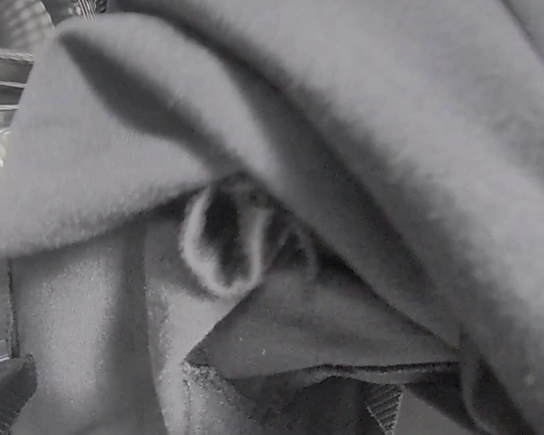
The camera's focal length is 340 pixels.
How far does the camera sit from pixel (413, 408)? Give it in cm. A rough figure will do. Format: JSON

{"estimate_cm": 8}

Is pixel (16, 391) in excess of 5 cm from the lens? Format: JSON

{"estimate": true}

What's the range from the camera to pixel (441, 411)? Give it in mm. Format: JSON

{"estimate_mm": 71}

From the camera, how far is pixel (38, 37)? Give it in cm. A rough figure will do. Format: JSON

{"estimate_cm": 36}

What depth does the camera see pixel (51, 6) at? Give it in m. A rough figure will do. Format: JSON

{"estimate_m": 0.37}

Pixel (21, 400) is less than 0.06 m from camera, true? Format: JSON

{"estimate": false}

